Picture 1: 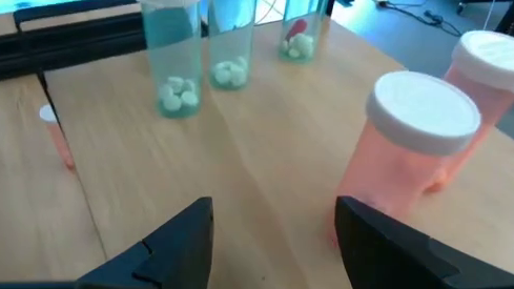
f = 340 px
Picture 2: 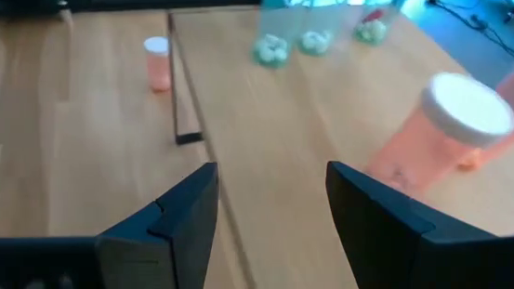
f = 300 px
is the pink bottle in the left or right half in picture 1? right
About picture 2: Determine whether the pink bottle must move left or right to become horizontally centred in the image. right
